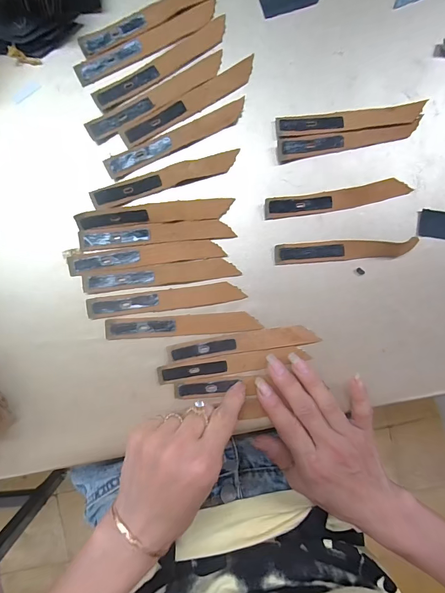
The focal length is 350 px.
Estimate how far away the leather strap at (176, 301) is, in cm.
28.8
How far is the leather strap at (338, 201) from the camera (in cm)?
29.2
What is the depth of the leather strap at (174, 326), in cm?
28.8
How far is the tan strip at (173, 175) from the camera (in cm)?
28.2
